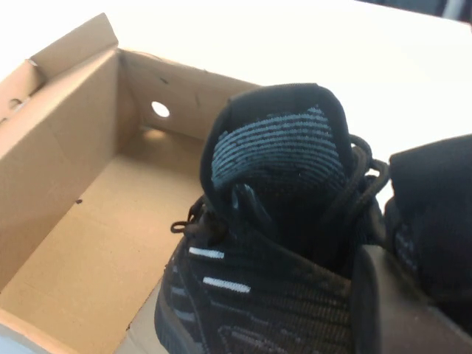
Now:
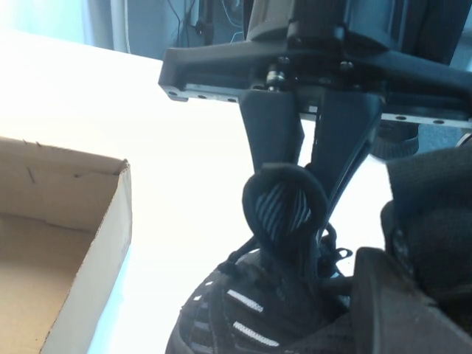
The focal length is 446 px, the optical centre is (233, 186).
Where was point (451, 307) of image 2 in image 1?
on the gripper
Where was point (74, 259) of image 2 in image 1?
hidden
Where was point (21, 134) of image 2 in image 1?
[193, 65]
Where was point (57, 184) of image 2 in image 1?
[217, 109]
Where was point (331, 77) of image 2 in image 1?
out of view
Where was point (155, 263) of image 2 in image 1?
hidden
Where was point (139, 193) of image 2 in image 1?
hidden
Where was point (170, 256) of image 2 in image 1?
hidden
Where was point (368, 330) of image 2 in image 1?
on the gripper
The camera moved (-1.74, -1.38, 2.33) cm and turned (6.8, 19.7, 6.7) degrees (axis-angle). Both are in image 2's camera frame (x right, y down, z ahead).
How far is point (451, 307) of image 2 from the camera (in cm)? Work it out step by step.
Same point in image 1: it moves with the camera, so can't triangulate
Depth by eye: about 9.2 cm
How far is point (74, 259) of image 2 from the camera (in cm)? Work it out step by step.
Same point in image 1: hidden, so can't triangulate
Depth by eye: about 48.2 cm
